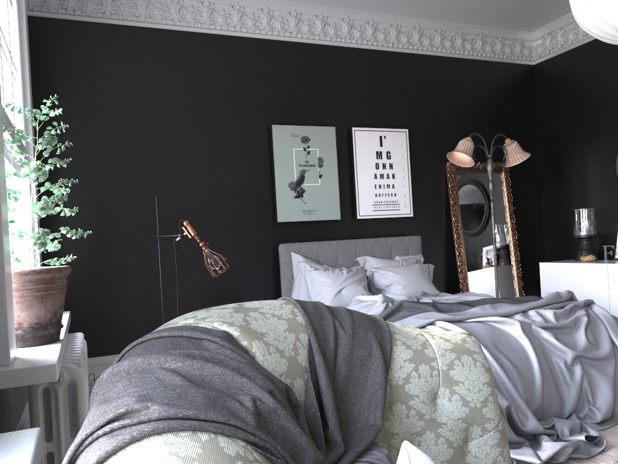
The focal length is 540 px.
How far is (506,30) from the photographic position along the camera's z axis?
6.97 m

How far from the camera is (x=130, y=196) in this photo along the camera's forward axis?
5.23 m

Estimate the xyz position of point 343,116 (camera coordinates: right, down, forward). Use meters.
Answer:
(0.40, -1.44, 6.15)

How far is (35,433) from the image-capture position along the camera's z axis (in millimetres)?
1193

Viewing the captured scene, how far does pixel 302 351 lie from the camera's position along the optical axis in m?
1.42

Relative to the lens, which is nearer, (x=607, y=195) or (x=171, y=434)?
(x=171, y=434)

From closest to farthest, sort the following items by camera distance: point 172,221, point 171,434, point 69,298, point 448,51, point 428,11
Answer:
point 171,434
point 69,298
point 172,221
point 428,11
point 448,51

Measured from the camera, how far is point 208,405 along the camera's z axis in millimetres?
920

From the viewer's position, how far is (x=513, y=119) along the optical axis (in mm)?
7132

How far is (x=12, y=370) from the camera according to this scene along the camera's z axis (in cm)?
191

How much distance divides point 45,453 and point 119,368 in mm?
1722

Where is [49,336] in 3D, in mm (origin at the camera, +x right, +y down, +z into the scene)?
(-1164, 421, 2396)

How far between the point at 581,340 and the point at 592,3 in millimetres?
2182

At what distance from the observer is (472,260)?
6656 mm

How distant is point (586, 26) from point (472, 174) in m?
3.96

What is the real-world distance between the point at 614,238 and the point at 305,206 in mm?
3695

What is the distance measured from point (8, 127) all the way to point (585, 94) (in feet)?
21.0

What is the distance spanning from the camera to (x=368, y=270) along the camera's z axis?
5676 mm

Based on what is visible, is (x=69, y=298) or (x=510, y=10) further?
(x=510, y=10)

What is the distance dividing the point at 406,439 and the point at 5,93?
2558 millimetres

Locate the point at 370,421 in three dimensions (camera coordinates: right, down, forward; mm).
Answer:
(165, 481, 1442)

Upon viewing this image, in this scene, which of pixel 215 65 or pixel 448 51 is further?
pixel 448 51

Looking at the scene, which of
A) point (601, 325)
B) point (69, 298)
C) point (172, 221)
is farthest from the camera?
point (172, 221)
